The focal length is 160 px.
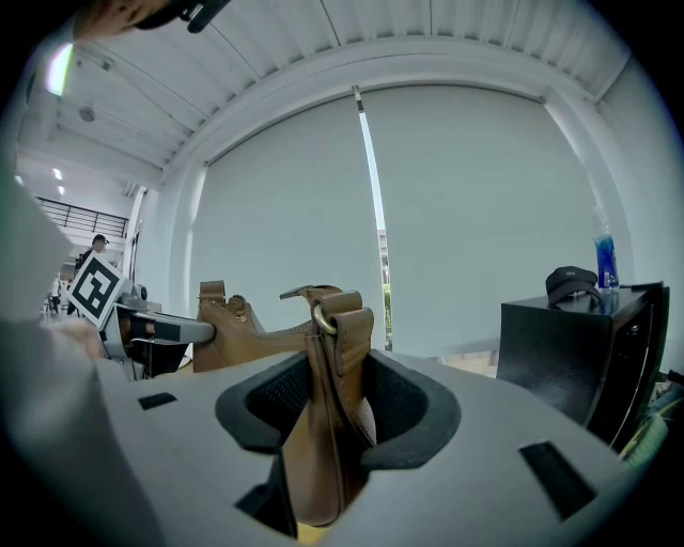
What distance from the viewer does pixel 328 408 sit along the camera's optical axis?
0.08 metres

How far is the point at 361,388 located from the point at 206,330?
190 millimetres

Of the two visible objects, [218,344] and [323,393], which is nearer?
[323,393]

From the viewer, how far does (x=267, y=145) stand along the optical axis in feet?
3.45

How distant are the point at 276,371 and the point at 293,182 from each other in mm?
1095

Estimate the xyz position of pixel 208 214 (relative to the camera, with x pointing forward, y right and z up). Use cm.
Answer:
(119.1, -121.5, 50.6)

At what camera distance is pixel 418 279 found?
689 mm

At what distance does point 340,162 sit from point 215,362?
104.1cm

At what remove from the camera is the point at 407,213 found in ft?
2.38

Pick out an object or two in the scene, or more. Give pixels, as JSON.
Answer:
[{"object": "black cap", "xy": [576, 283]}]

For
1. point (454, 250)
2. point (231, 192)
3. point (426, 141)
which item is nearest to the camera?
point (454, 250)

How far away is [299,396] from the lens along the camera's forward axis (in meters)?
0.08

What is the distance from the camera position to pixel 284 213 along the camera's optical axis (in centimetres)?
93.5

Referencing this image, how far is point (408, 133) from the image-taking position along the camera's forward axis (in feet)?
2.46

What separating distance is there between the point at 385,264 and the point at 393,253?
6.5 cm

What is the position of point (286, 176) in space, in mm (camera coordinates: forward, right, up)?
(956, -360, 616)

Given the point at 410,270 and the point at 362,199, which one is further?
the point at 362,199

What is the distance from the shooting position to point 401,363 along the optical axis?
7.8 cm
